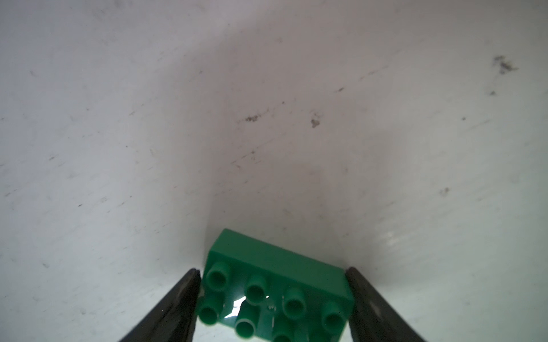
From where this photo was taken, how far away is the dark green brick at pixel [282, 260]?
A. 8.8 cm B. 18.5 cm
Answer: A.
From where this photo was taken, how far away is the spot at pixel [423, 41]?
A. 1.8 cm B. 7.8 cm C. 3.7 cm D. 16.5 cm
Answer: B.
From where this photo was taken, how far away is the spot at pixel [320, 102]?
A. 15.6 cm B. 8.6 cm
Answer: B.
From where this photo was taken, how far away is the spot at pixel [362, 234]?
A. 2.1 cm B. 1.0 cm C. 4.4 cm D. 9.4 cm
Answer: D.
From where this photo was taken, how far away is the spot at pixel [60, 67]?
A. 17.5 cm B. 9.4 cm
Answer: B.
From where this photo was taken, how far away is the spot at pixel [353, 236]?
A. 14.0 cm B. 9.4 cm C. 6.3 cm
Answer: B.
